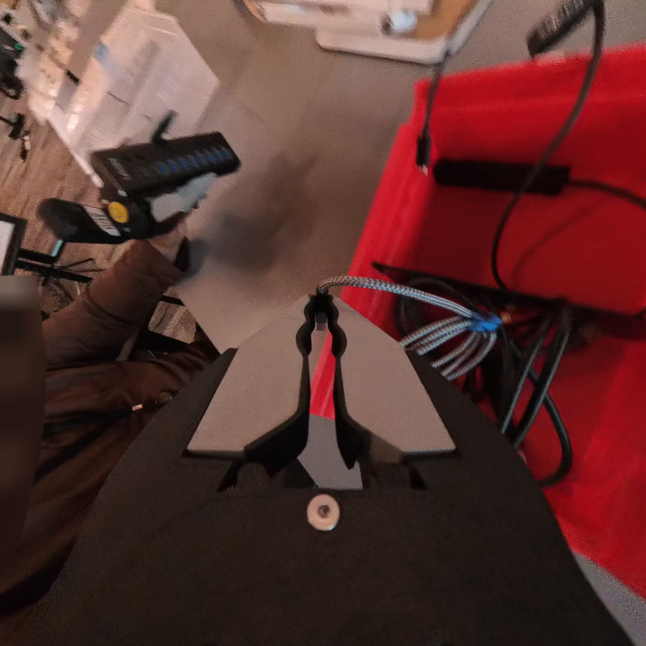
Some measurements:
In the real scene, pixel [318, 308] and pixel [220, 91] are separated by 0.594 metres, point to point.
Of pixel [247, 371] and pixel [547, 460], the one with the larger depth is pixel [547, 460].
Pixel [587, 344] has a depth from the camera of 0.223 metres.
